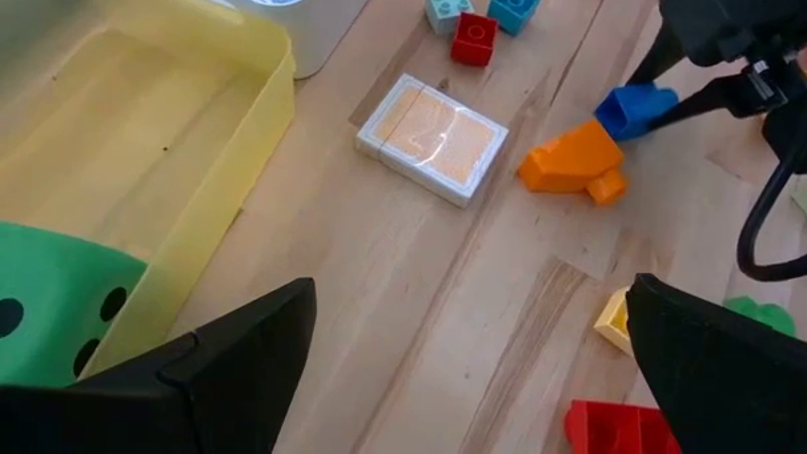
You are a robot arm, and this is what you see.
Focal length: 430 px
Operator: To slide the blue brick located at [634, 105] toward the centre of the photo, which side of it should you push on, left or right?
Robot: right
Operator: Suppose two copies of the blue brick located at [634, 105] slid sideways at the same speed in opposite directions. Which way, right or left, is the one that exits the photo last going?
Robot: left
